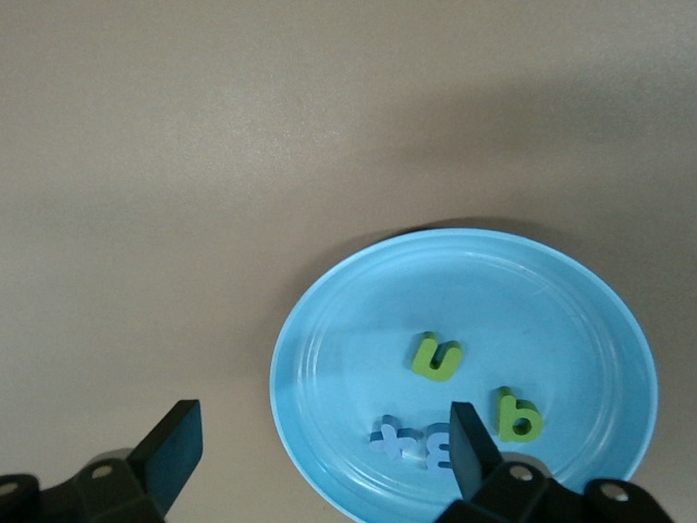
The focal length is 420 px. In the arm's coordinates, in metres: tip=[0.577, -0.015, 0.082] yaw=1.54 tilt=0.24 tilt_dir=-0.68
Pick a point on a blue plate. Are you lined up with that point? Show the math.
Blue plate: pixel (542, 331)
Where the gripper would land: (354, 335)
Gap right in the image ≈ 0.103 m
Gap up in the image ≈ 0.007 m
Image right, in the arm's axes = (cos(yaw), sin(yaw)) = (cos(1.54), sin(1.54)) = (0.031, 1.000)
Image up, in the arm's axes = (-sin(yaw), cos(yaw)) = (-1.000, 0.031)
Move = gap right × image right + gap up × image up = 0.103 × (0.031, 1.000) + 0.007 × (-1.000, 0.031) = (-0.004, 0.103) m
Target = tip + move = (0.577, -0.015) + (-0.004, 0.103) = (0.573, 0.088) m
Length of the move = √((-0.004)² + 0.103²) = 0.103 m
Lined up (within 0.02 m)? 0.103 ≥ 0.02, so no
